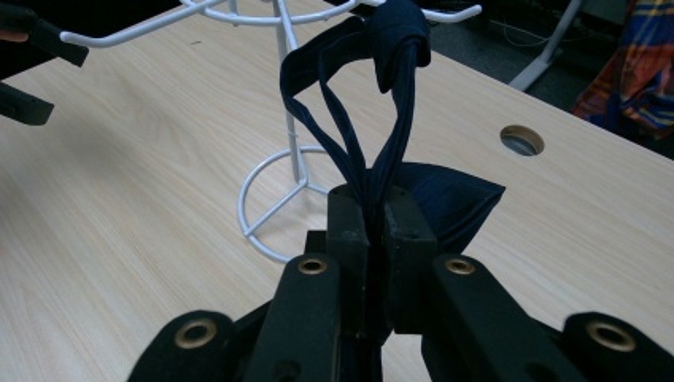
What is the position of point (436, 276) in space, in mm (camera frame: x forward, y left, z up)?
(70, -20, -17)

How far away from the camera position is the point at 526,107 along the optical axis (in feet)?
1.40

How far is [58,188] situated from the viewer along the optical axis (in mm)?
346

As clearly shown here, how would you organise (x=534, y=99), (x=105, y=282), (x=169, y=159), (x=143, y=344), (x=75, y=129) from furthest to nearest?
(x=534, y=99) → (x=75, y=129) → (x=169, y=159) → (x=105, y=282) → (x=143, y=344)

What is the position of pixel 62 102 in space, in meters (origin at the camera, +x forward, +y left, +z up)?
(0.420, 0.335, 0.108)

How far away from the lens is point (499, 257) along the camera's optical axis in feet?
1.02

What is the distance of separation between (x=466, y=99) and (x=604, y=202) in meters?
0.19

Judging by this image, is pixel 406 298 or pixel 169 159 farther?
pixel 169 159

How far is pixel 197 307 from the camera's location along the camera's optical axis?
0.914ft

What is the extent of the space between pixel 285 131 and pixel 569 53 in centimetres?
169.2

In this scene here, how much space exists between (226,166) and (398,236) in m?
0.32

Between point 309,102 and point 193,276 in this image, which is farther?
point 309,102

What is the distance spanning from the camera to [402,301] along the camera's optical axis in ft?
0.26

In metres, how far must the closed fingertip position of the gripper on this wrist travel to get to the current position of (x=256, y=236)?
0.22

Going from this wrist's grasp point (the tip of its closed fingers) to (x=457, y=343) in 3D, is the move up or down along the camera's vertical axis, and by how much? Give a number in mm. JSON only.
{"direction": "down", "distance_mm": 20}

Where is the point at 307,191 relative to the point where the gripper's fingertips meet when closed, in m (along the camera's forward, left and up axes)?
(0.236, 0.038, 0.005)

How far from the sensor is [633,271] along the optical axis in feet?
1.00

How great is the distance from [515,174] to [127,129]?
435 mm

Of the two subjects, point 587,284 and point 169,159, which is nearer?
point 587,284

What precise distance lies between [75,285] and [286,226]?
0.18 m

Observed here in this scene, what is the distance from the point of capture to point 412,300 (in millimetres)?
78

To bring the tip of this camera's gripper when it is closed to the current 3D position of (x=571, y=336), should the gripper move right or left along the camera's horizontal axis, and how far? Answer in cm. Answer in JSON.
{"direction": "right", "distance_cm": 3.1}

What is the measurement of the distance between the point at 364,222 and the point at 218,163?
0.30 m

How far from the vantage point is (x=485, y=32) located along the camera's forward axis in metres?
1.66

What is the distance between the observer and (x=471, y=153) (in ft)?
1.25

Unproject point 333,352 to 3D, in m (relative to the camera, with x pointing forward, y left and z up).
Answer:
(0.051, 0.001, -0.024)

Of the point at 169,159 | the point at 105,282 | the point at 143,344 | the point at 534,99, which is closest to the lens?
the point at 143,344
